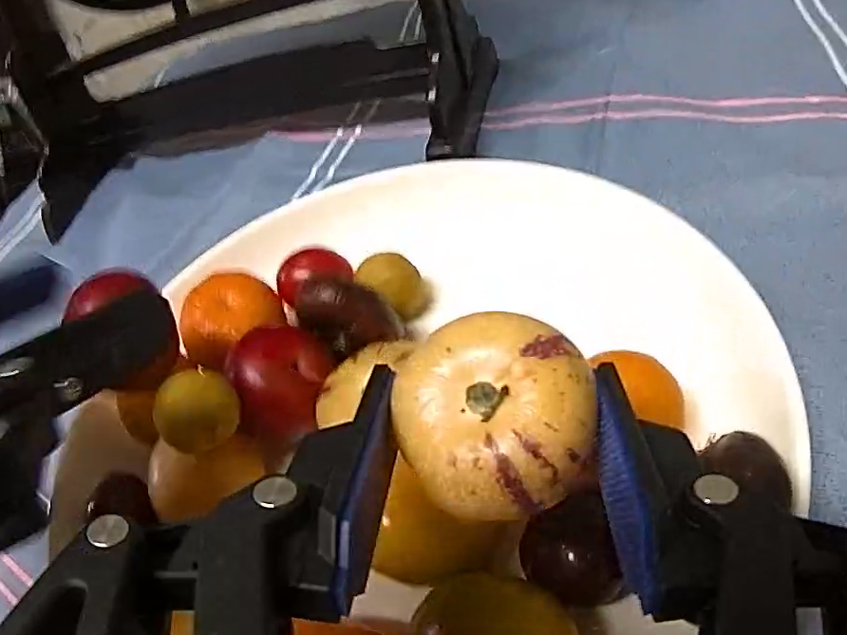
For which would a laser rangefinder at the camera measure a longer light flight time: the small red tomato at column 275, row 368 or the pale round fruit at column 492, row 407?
the small red tomato
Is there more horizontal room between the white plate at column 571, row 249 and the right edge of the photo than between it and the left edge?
no
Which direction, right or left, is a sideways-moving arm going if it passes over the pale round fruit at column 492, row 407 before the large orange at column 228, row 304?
left
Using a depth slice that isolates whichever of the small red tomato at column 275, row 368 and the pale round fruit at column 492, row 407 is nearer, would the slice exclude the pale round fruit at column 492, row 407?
no
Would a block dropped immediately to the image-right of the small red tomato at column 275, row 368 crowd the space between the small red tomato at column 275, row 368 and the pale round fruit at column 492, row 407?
yes
